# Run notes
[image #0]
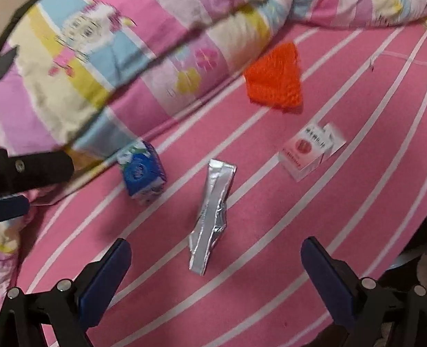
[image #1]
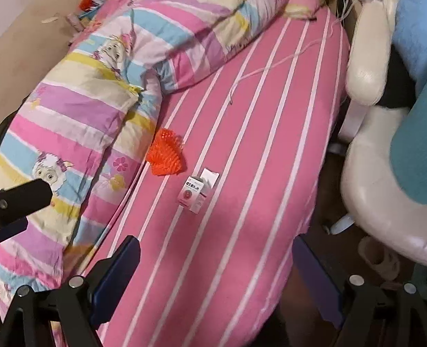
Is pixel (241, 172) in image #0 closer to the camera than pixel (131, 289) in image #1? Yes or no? Yes.
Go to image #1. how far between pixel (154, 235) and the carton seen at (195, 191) Roughly 13.8 centimeters.
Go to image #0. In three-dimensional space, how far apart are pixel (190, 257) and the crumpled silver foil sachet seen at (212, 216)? Roughly 5.9 centimeters.
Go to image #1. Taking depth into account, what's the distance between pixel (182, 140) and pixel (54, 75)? Roughly 40.7 centimeters.
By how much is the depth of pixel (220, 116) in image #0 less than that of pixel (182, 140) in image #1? 19.5 centimeters.
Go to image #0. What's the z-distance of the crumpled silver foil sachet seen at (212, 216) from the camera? Roughly 24.7 centimeters.
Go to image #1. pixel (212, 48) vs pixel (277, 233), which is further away Pixel (212, 48).
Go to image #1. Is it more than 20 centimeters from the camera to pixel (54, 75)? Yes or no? Yes.
